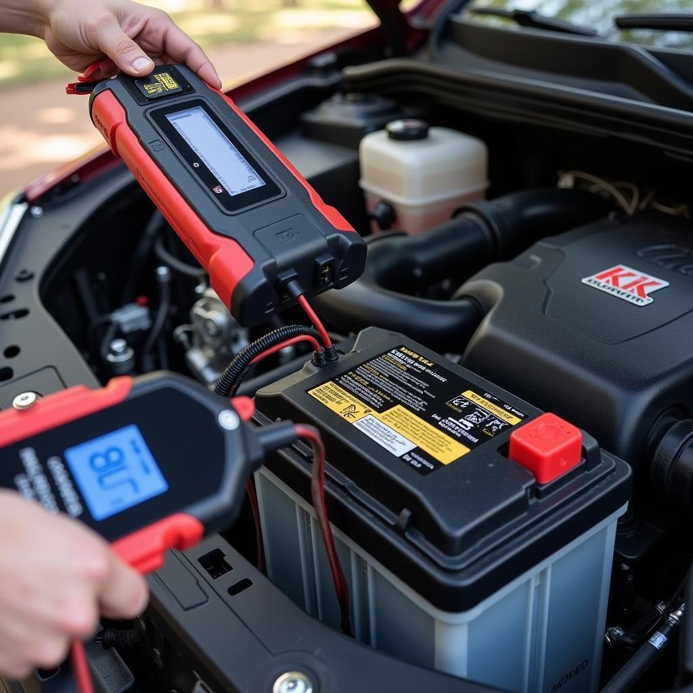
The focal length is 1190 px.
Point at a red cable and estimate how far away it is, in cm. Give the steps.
Location: (325, 522)
Endpoints: (306, 427), (348, 635)
Apparent size = √((348 - 306)² + (635 - 427)²) = 212 px
Physical size ≈ 12.7 cm
Distance = focal length · physical size / apparent size = 1190 · 12.7 / 212 = 71.3 cm
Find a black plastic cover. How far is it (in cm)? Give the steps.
Location: (436, 469)
Endpoints: (276, 383), (570, 541)
Apparent size = √((570 - 276)² + (541 - 383)²) = 334 px
Physical size ≈ 20.1 cm
Distance = focal length · physical size / apparent size = 1190 · 20.1 / 334 = 71.6 cm
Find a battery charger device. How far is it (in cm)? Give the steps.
Location: (226, 192)
Endpoints: (114, 78), (323, 289)
Apparent size = √((323 - 114)² + (289 - 78)²) = 297 px
Physical size ≈ 20.9 cm
Distance = focal length · physical size / apparent size = 1190 · 20.9 / 297 = 83.7 cm
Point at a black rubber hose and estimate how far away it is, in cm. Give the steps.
Location: (451, 260)
Endpoints: (332, 323), (592, 194)
Apparent size = √((592 - 332)² + (323 - 194)²) = 290 px
Physical size ≈ 24.6 cm
Distance = focal length · physical size / apparent size = 1190 · 24.6 / 290 = 100.9 cm
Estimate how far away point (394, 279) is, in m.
1.00
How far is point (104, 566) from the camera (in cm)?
57.0
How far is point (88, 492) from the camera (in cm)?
63.5
